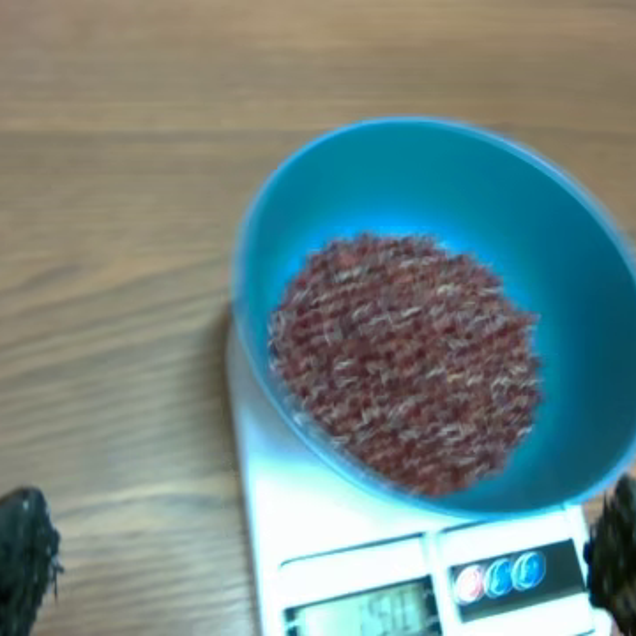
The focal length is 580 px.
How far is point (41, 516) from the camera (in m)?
0.094
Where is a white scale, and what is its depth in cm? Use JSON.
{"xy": [375, 567], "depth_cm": 24.2}
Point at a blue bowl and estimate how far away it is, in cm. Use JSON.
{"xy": [401, 175], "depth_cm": 26.2}
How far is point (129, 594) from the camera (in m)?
0.235
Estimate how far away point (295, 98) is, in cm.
38.6
